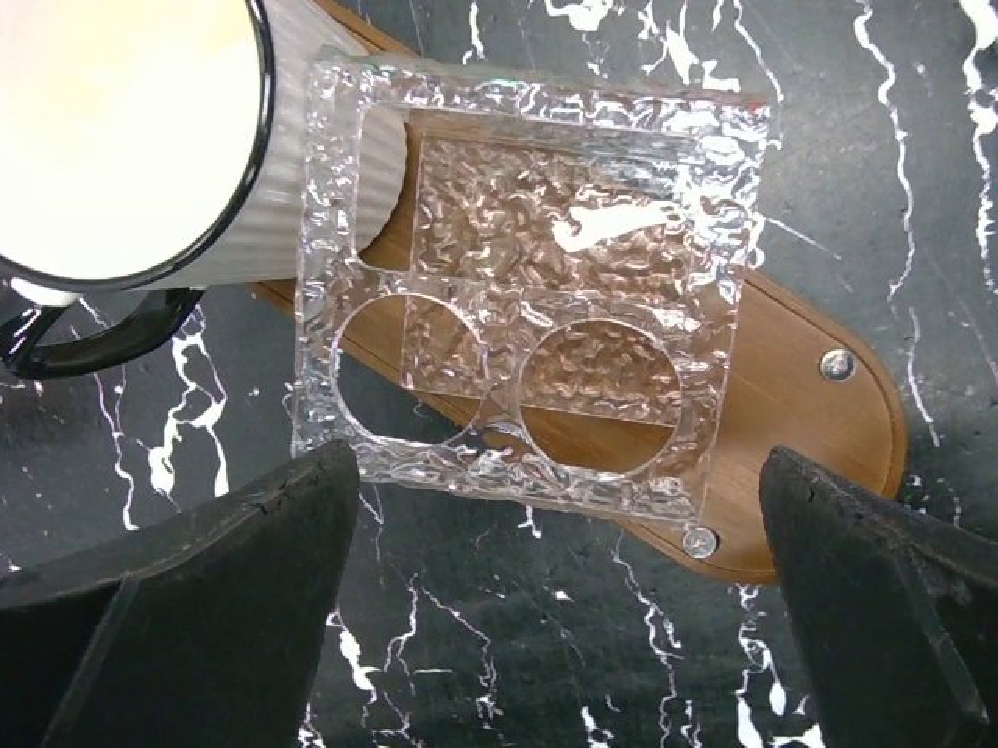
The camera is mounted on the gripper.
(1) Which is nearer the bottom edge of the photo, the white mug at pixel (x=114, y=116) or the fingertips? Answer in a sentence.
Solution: The fingertips are closer to the bottom edge than the white mug at pixel (x=114, y=116).
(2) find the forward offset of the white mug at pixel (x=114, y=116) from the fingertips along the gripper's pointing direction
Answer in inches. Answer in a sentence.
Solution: Projected onto the approach axis, the distance from the fingertips to the white mug at pixel (x=114, y=116) comes to 2.0 inches.
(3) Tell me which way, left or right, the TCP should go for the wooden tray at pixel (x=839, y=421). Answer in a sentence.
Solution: The wooden tray at pixel (x=839, y=421) is positioned to the gripper's right.
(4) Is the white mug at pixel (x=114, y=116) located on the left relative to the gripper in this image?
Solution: yes
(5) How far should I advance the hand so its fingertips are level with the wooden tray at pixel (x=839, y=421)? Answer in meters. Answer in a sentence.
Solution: The wooden tray at pixel (x=839, y=421) lies ahead of the gripper tips, along the gripper axis, by 0.054 meters.
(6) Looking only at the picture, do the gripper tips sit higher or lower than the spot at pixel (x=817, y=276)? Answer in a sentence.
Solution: The gripper tips are lower in the picture.
